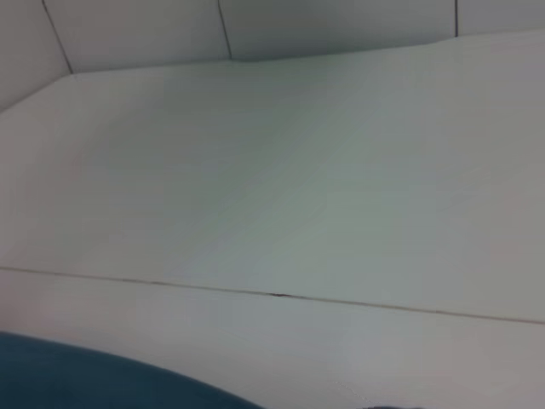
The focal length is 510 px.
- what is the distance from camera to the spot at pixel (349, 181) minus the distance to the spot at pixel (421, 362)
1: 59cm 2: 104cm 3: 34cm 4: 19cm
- 4
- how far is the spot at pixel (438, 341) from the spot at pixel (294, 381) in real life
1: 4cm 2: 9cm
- 2
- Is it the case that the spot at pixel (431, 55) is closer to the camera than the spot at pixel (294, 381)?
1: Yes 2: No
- 2
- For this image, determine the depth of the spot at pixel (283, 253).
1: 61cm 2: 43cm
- 2
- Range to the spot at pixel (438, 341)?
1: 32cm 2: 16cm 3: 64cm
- 1
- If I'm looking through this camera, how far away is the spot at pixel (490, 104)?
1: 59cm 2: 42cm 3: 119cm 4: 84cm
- 1
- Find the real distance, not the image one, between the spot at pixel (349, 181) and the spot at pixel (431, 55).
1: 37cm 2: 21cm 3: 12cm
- 1
